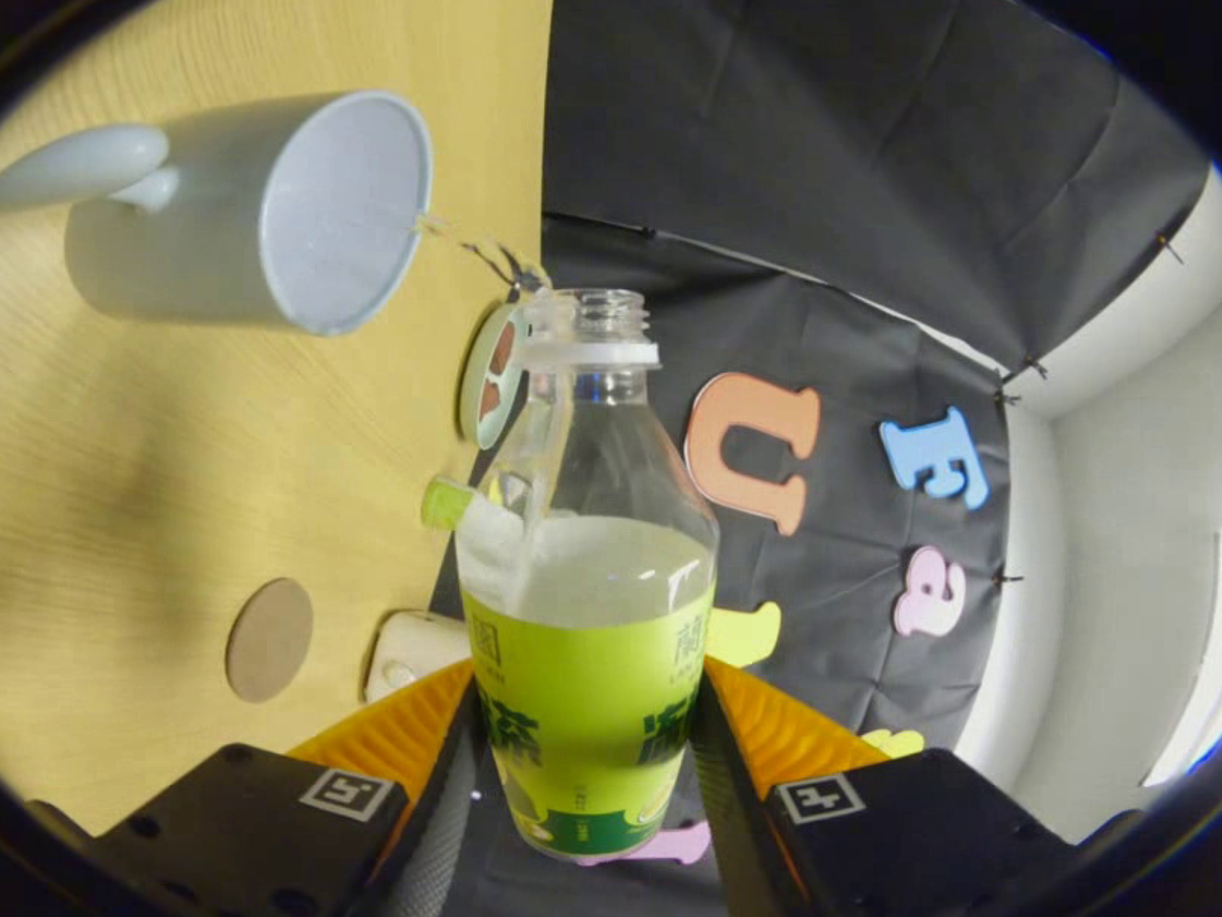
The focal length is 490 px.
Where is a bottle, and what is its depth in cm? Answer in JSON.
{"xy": [585, 546], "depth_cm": 9.1}
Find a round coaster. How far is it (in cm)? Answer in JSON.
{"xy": [269, 644], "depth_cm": 26.6}
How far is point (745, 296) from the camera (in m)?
0.949
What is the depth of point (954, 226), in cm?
72.6
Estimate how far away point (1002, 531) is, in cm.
97.4
